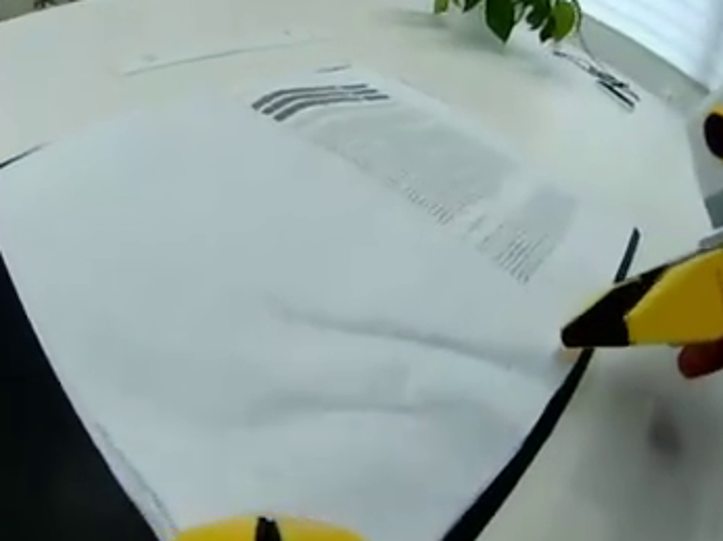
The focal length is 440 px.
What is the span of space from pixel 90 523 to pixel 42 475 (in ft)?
0.080

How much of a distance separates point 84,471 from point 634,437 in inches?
9.14

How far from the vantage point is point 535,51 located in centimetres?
97.2

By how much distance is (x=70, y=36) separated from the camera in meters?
0.446

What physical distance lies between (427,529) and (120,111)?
0.327 meters

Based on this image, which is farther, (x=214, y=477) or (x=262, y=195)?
(x=262, y=195)

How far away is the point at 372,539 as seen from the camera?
0.115 meters

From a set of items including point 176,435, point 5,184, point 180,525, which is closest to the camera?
point 180,525

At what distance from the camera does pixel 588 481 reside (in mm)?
151

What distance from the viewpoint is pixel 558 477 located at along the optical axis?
0.150m

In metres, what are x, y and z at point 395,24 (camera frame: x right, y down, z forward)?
(0.084, -0.450, 0.720)

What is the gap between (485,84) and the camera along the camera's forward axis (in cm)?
51.8

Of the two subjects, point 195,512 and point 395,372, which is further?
point 395,372

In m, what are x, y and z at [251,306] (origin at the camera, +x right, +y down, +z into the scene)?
(-0.043, 0.014, 0.169)

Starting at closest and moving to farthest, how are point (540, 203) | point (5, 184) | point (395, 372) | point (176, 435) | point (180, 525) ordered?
point (180, 525)
point (176, 435)
point (395, 372)
point (5, 184)
point (540, 203)

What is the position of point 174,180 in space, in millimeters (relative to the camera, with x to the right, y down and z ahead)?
(-98, -51, 219)

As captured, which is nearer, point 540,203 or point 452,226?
point 452,226

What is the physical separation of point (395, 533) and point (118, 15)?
76.2 centimetres

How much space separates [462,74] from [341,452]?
52.4 cm

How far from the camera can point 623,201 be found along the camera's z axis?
0.369m

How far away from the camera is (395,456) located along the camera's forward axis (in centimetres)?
13.6

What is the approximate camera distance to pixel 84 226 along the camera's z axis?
0.183m

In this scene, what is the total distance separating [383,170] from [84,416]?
0.207 m
